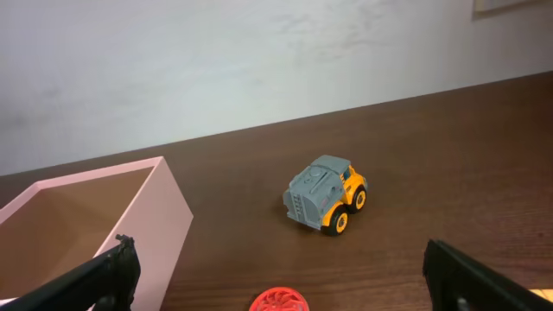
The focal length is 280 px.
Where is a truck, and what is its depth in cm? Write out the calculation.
Location: (324, 194)
Endpoints: (303, 223), (350, 164)
Size in pixels = sqrt((350 - 303)**2 + (223 - 164)**2) = 75 px
Real size ~ 8.3 cm
Distance = focal length * real size / size in pixels = 280 * 8.3 / 75 = 31.0 cm
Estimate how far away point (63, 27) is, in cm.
55.5
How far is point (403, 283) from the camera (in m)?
0.248
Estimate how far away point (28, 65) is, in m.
0.594
